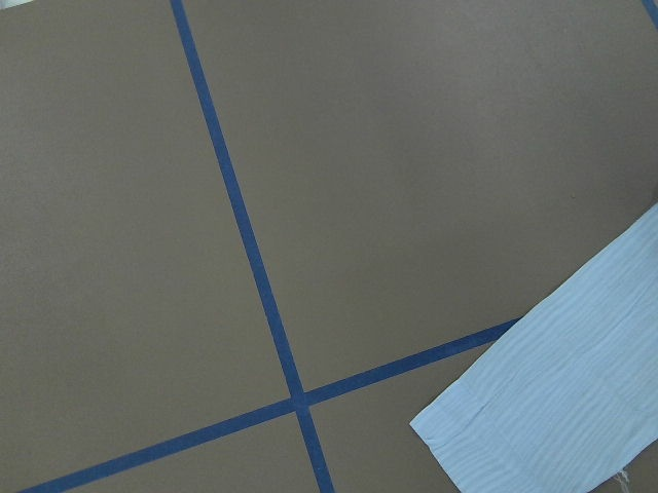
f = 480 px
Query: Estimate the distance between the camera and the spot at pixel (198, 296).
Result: approximately 0.363 m
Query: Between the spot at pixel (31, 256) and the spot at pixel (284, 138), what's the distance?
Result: approximately 0.217 m
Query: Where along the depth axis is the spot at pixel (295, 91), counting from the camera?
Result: approximately 0.400 m
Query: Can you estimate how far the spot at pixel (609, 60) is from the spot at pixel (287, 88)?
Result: approximately 0.278 m
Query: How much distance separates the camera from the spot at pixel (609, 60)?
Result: approximately 0.410 m
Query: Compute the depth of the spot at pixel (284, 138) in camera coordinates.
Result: approximately 0.391 m
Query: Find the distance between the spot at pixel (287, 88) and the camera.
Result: approximately 0.400 m
